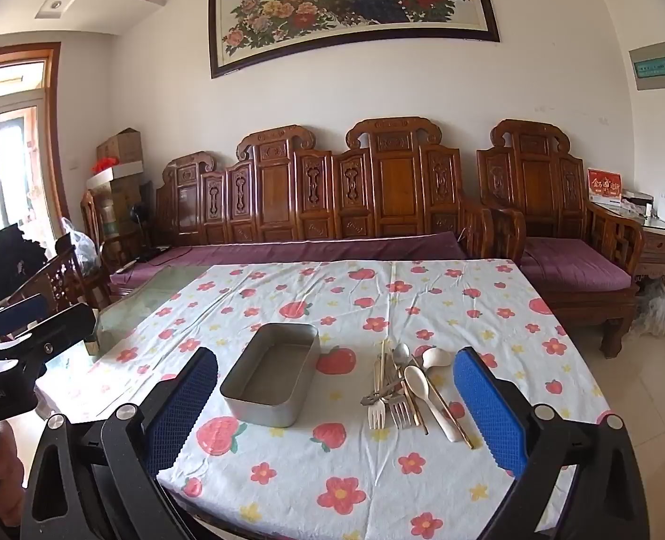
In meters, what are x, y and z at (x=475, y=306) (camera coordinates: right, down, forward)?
(0.338, 0.086, 0.625)

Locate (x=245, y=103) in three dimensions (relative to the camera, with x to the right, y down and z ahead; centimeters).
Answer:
(-55.6, -105.6, 156.8)

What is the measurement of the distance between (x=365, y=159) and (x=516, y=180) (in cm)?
84.5

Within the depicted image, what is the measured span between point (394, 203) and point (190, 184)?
1.394 m

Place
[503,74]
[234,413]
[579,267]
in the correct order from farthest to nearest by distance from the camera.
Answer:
[503,74] > [579,267] > [234,413]

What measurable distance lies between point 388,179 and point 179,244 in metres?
1.515

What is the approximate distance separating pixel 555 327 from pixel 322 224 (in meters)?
1.309

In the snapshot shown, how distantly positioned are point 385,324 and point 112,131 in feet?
9.314

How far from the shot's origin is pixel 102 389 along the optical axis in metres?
0.447

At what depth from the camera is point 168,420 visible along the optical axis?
71mm

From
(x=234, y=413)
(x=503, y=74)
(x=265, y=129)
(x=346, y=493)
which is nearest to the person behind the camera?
(x=346, y=493)

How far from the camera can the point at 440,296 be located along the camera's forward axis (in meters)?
0.687

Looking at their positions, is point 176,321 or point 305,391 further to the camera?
point 176,321

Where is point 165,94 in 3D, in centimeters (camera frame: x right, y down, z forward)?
(-127.8, -133.1, 164.3)

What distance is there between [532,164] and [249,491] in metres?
1.755

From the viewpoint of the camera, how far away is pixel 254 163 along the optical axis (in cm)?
165.6

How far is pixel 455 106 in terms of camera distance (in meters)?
1.306

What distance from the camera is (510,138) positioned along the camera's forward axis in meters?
1.250

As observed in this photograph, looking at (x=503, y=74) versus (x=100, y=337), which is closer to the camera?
(x=100, y=337)

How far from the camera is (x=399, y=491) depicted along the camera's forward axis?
271mm

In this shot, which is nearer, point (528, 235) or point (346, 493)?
point (346, 493)

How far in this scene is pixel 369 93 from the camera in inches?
55.00

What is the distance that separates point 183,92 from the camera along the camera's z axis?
5.286ft
